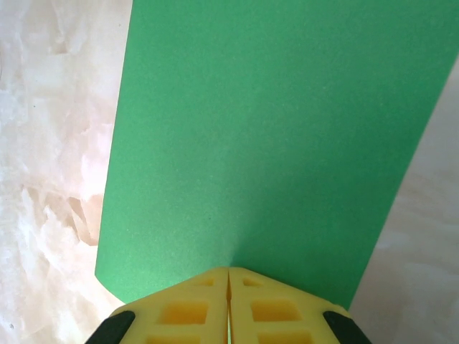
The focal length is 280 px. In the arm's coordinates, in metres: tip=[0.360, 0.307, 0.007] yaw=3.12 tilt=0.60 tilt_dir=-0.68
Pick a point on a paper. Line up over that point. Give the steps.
Paper: at (272, 143)
Where the gripper would land: (232, 280)
Error right in the image ~ 0.014 m
Error up in the image ~ 0.045 m
Image right, in the arm's axes = (cos(yaw), sin(yaw)) = (cos(3.12), sin(3.12)) = (-1.000, 0.022)
Image up, in the arm's axes = (-sin(yaw), cos(yaw)) = (-0.022, -1.000)
Move = error right * image right + error up * image up = 0.014 * (-1.000, 0.022) + 0.045 * (-0.022, -1.000) = (-0.015, -0.045) m
Goal = tip + move = (0.360, 0.307) + (-0.015, -0.045) = (0.345, 0.262) m
Length of the move = sqrt((-0.015)**2 + (-0.045)**2) = 0.047 m
Lined up to begin with (within 0.02 m)? 0.047 >= 0.02, so no
